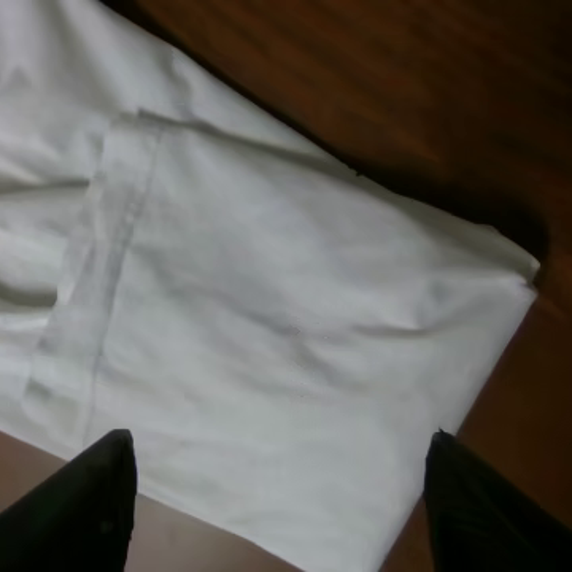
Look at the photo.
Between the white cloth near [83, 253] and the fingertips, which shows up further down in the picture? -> the fingertips
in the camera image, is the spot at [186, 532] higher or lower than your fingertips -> lower
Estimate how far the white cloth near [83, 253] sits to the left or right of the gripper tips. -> 9.7 cm to the left
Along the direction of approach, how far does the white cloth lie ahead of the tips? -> ~16.2 cm
